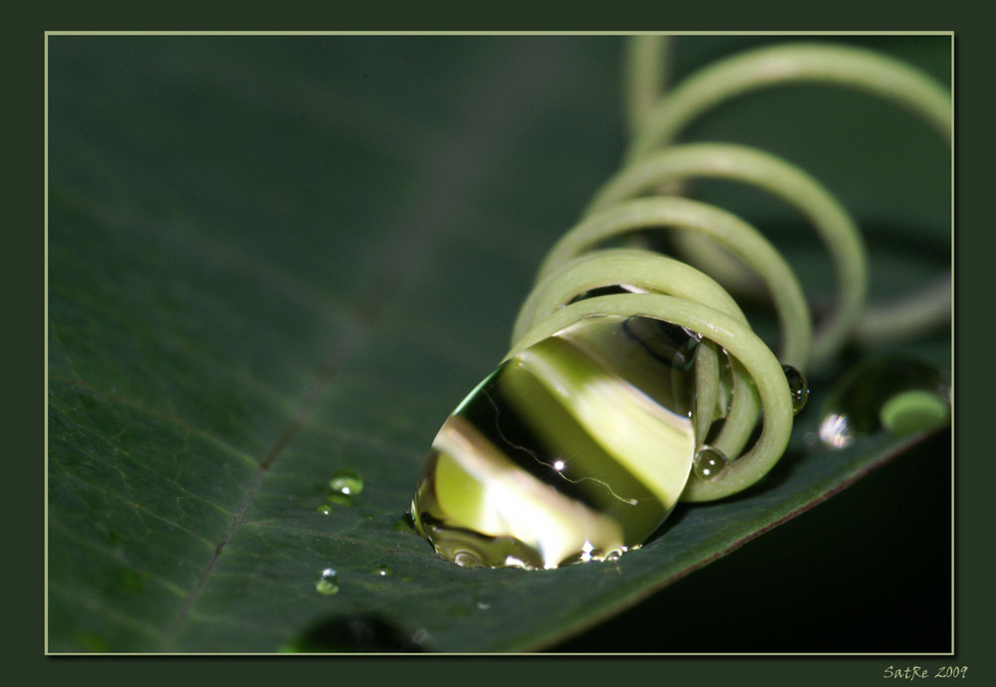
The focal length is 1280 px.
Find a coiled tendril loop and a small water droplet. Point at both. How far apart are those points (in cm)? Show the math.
Coiled tendril loop: at (729, 235), depth: about 3.3 cm
Small water droplet: at (885, 401), depth: about 3.6 cm
Offset across the image: about 0.7 cm
Depth offset = 3.6 - 3.3 = 0.3 cm
Total distance = sqrt(offset across the image^2 + depth offset^2) = sqrt(0.7^2 + 0.3^2) = 0.8 cm
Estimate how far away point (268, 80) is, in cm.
5.2
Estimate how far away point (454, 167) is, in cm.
5.2
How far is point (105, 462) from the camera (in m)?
0.030
